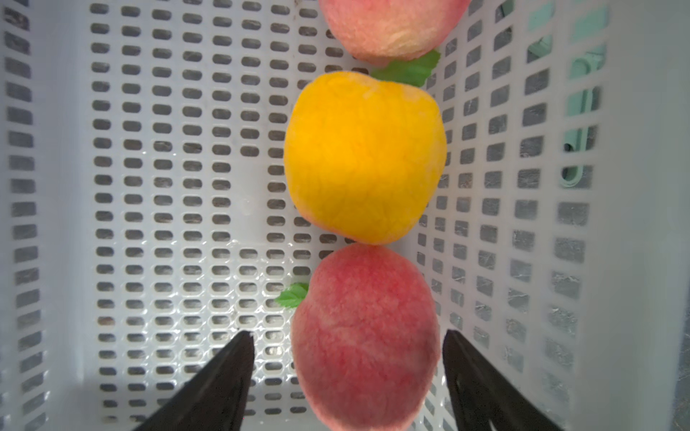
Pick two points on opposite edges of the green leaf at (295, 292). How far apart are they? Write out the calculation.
Real span ≈ 1.7 cm
Edge pixels: (283, 305), (305, 283)
Span in the image = √((305 − 283)² + (305 − 283)²) = 31 px
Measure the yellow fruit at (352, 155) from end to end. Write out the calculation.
Real span ≈ 6.1 cm
Edge pixels: (285, 139), (439, 177)
Span in the image = √((439 − 285)² + (177 − 139)²) = 159 px
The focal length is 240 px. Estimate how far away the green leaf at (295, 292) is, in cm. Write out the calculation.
Depth = focal length × real span ÷ span in the image = 240 × 1.7 ÷ 31 = 13.2 cm
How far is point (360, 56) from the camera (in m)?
0.113
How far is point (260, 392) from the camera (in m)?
0.151
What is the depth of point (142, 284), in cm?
14.1
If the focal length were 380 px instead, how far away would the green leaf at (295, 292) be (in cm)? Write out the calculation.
Depth = focal length × real span ÷ span in the image = 380 × 1.7 ÷ 31 = 20.8 cm
